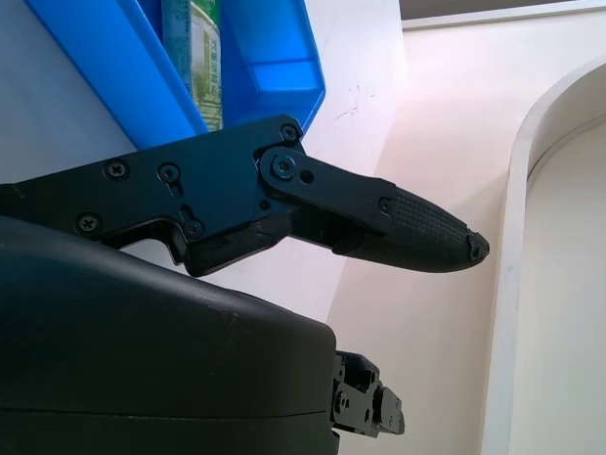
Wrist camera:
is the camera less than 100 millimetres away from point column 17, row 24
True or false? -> False
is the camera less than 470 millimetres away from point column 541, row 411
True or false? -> False
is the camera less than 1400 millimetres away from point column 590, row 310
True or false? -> True
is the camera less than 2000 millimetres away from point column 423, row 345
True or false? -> True
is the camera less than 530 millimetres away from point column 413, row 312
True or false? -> False
